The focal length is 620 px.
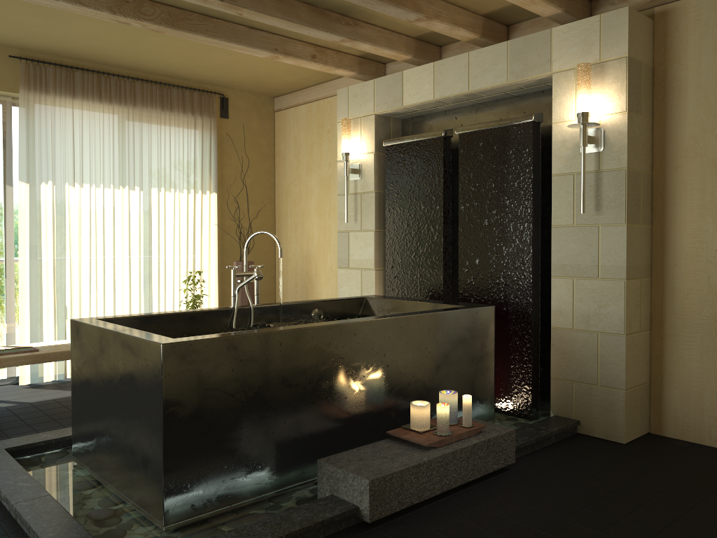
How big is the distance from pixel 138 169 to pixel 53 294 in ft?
4.22

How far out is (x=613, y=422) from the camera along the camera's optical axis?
3.52 metres

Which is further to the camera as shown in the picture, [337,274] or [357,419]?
[337,274]

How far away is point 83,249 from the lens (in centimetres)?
519

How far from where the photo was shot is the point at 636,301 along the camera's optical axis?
3.54 meters

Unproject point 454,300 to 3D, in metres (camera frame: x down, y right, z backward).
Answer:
(0.31, 0.73, -4.74)

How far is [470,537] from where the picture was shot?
2382mm

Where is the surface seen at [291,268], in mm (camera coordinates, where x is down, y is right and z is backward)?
(93, -682, -6330)

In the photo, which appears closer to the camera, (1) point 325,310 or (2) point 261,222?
(1) point 325,310

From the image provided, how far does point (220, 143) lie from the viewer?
6076 millimetres

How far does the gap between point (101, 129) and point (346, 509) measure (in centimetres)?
412

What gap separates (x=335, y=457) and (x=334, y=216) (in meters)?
3.37

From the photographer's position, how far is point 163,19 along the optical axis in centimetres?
394

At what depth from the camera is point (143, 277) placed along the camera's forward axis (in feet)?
18.2

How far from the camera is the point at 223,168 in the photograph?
610cm

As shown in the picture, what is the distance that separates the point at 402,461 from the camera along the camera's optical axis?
2.64 metres

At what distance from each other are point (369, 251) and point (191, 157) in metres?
2.07

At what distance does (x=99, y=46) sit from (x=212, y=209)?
1.77 m

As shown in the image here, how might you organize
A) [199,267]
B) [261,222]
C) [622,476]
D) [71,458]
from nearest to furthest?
[622,476]
[71,458]
[199,267]
[261,222]

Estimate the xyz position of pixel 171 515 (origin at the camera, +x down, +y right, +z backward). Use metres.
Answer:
(0.99, -0.72, -2.39)

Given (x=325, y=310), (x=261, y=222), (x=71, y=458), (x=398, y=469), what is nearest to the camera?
(x=398, y=469)

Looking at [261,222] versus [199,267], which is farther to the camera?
[261,222]

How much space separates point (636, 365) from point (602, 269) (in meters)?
0.58
